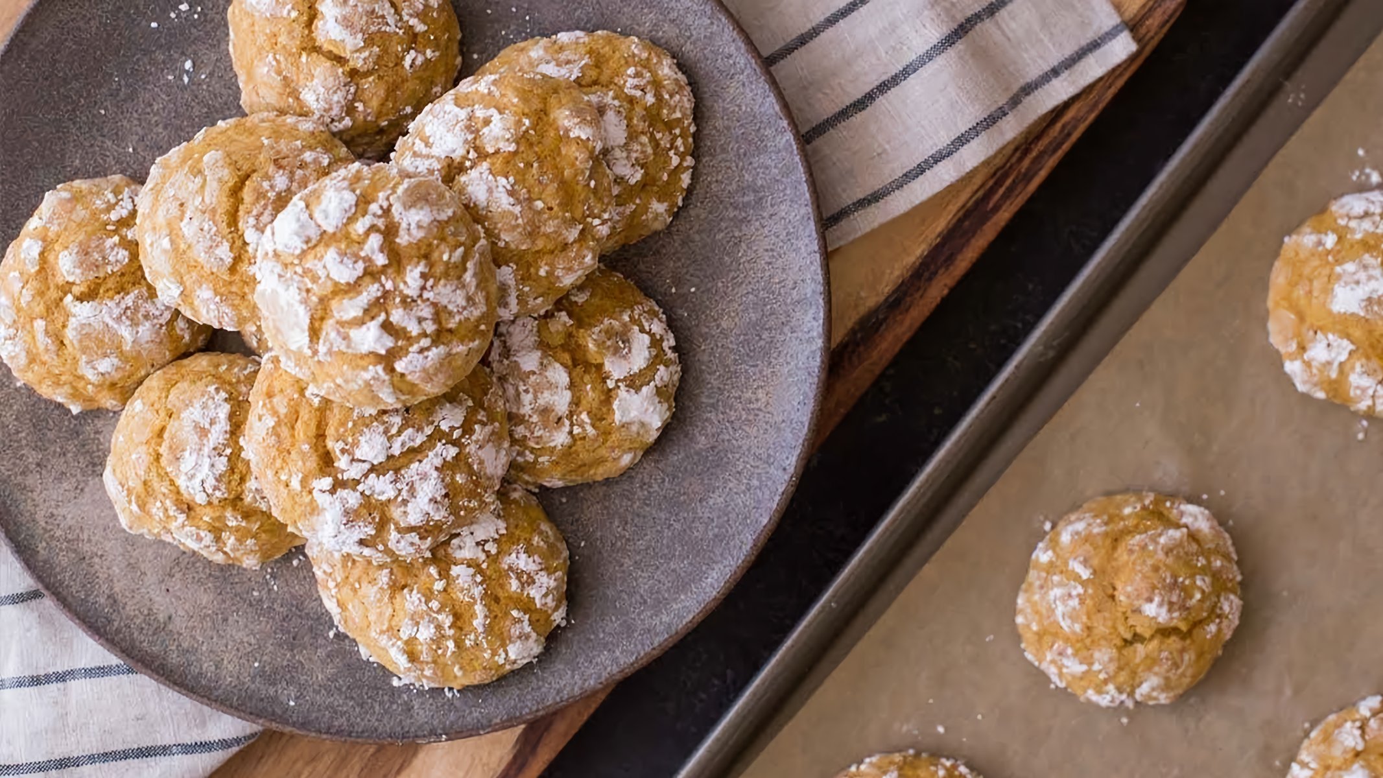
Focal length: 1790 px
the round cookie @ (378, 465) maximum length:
6.0cm
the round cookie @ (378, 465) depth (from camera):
41.9cm
